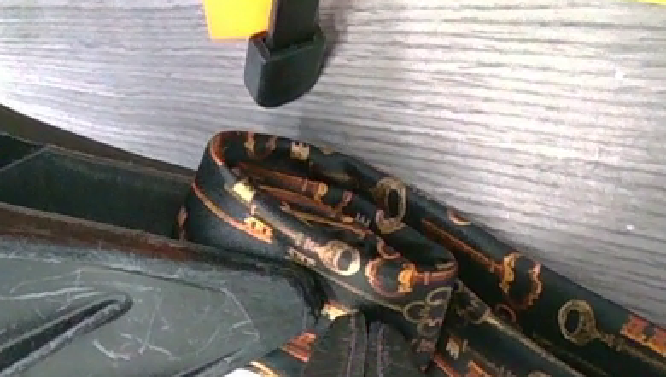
Please compute the straight-line distance between point [26, 285] and point [567, 275]. (in cm) A rough figure will do.
About 10cm, straight-line.
Point [178, 246] closer than 30cm to the lens? Yes or no?
yes
How far is point [397, 330] from me, looking through this camera? (in cm) A rough figure will do.
Approximately 14cm.
Tell me how far into the scene point [26, 285] sits, measured from the camera. (in cm) A rough figure will do.
About 13cm.
Work out how far point [429, 23] is from the camera's viewpoint. (in cm) A rough figure will do.
Roughly 15cm from the viewpoint.
